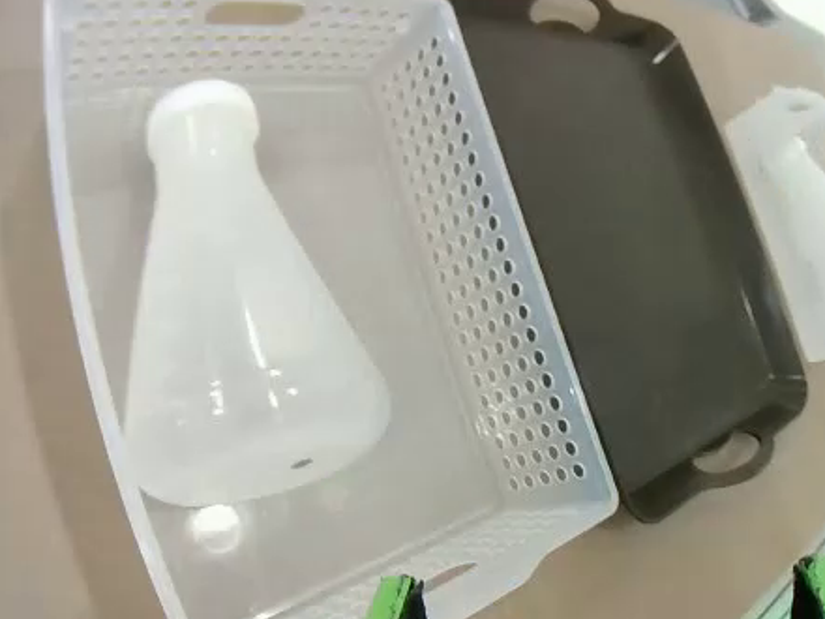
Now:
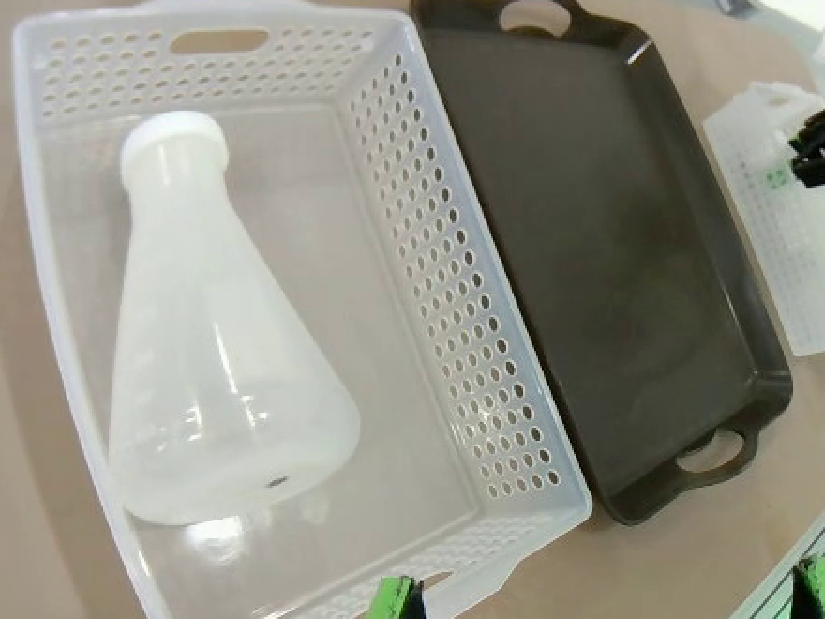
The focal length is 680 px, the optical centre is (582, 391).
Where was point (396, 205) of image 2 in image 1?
[426, 189]
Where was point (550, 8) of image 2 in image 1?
[580, 4]
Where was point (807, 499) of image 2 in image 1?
[818, 506]
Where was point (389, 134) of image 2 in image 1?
[421, 117]
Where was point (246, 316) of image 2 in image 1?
[276, 290]
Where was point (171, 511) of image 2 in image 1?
[189, 490]
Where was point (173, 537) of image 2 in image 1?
[189, 519]
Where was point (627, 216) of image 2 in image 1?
[650, 214]
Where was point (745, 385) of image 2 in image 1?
[761, 388]
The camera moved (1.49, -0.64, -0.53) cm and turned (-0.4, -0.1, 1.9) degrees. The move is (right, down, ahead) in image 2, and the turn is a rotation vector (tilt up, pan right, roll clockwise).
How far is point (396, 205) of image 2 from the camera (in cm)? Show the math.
Match in image 1: (426, 189)
Lens distortion: too large to triangulate
Depth ≈ 35.8 cm
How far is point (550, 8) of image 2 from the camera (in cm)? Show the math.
Match in image 1: (580, 4)
Lens distortion: too large to triangulate
Depth ≈ 52.5 cm
